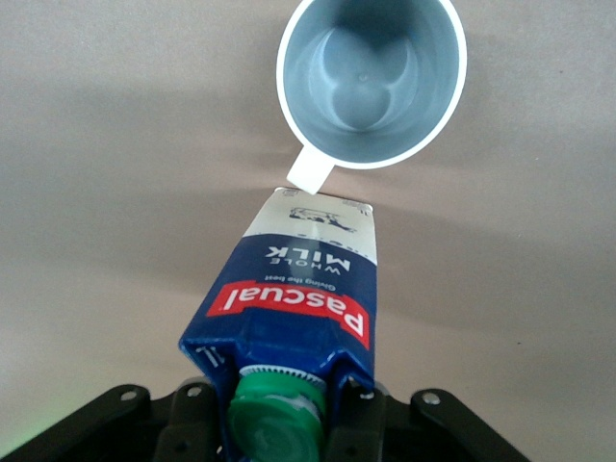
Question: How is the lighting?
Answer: Dim, with soft shadows

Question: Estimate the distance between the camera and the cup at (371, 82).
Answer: It's 24.2 centimeters away.

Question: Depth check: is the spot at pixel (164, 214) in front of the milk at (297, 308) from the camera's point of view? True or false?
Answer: False

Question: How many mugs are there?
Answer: There is one mug.

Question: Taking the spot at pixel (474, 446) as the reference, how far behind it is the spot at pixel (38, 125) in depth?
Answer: 18.8 centimeters.

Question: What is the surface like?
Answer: It is a plain, smooth, greyish-beige surface.

